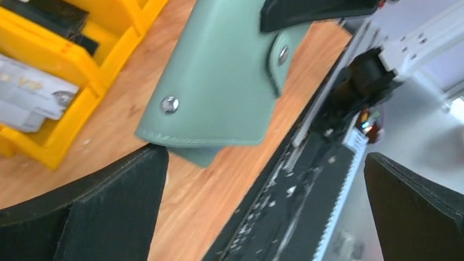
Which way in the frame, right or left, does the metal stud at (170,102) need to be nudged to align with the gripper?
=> Right
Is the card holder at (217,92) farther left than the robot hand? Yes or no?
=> Yes
